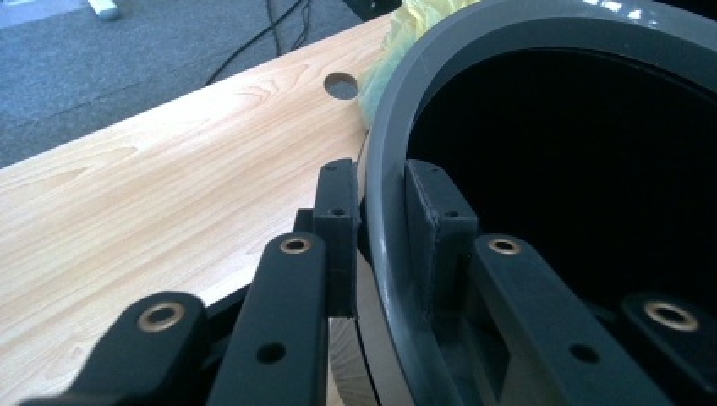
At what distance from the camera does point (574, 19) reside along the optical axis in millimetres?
160

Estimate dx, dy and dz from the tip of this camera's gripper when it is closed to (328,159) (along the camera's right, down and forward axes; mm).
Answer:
(-40, -47, 328)

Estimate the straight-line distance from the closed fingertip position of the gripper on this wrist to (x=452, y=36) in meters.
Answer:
0.073

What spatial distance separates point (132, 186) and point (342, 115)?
25.0 cm

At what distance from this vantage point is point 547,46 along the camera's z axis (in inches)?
6.62

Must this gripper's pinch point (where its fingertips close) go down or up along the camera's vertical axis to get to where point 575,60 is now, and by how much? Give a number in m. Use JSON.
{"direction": "up", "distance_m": 0.063}

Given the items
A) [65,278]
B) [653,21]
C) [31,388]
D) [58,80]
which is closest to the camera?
[653,21]

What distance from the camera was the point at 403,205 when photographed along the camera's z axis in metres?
0.098

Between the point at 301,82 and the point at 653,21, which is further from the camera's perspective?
the point at 301,82

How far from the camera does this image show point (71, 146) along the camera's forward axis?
1.255ft

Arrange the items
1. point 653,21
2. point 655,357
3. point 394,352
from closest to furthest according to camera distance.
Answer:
point 655,357 → point 394,352 → point 653,21

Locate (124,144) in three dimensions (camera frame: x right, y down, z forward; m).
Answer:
(-0.253, -0.063, 0.394)

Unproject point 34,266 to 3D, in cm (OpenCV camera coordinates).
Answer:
(-28.9, 5.6, 32.5)

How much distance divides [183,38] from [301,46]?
42.4 centimetres

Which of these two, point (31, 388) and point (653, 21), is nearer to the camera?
point (653, 21)

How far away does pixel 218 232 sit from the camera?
1.215ft

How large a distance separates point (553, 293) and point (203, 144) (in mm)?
415

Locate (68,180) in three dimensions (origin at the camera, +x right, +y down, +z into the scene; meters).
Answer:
(-0.291, -0.023, 0.366)

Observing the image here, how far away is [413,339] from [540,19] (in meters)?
0.148

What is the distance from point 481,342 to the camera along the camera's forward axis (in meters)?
0.074

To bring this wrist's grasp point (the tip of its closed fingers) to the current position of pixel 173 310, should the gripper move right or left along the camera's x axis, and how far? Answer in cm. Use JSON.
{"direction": "left", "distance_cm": 3.6}

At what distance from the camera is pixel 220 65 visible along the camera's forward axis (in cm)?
128.8

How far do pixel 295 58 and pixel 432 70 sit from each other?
0.417 meters

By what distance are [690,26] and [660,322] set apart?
6.71 inches

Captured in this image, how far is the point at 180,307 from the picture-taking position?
61 mm

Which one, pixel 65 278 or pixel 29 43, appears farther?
pixel 29 43

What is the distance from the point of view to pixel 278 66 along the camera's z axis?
48.7 cm
